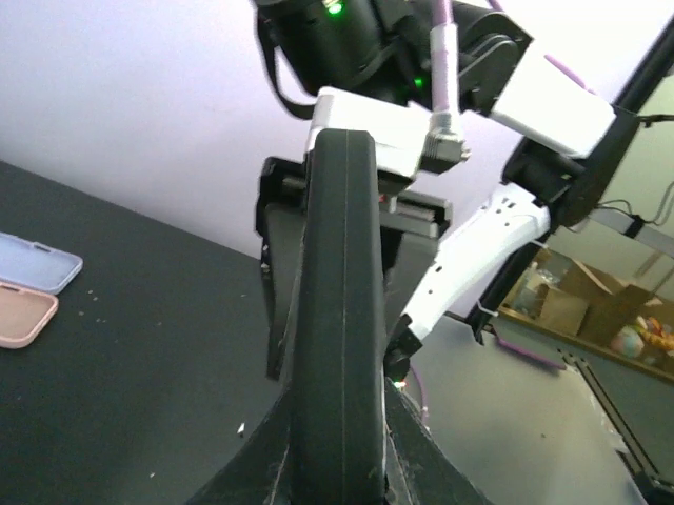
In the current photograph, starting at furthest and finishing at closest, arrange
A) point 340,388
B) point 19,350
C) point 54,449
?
point 19,350 > point 54,449 > point 340,388

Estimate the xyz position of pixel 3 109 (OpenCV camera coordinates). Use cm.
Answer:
(-57.6, -25.1, 70.4)

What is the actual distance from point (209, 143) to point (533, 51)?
21.99 inches

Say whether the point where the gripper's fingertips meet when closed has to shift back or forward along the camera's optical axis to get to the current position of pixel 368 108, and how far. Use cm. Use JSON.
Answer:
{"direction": "forward", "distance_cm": 5.6}

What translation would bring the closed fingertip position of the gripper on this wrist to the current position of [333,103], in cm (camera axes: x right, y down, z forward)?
(-0.3, -9.0, 5.8)

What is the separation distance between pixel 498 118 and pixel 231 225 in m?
0.568

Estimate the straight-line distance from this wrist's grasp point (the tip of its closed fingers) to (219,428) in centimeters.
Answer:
38.3

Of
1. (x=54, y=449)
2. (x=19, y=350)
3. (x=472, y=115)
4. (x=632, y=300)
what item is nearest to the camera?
(x=54, y=449)

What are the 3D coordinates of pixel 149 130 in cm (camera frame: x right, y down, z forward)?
(-32.5, -21.4, 70.5)

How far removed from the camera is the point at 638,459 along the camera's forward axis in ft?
2.170

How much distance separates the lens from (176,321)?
0.527m

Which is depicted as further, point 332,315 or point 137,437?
point 137,437

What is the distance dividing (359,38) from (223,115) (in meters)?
0.526

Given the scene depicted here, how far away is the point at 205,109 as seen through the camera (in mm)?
684

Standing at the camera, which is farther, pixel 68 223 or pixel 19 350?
pixel 68 223

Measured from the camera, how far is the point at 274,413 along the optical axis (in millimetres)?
73

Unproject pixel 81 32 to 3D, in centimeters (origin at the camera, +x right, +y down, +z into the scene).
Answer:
(-40.2, -35.0, 64.0)

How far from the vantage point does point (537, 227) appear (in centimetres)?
43.8

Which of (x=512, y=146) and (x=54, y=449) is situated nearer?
(x=54, y=449)

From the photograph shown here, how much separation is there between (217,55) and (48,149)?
14.25 inches

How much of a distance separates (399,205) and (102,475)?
34.1 cm

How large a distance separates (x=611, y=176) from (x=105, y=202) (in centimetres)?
71.8

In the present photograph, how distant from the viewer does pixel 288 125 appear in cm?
68.8

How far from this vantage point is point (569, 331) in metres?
3.098

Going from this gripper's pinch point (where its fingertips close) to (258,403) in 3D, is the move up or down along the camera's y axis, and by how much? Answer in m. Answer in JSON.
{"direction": "down", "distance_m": 0.137}

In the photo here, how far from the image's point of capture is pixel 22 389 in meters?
0.380

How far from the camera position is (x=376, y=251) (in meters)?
0.076
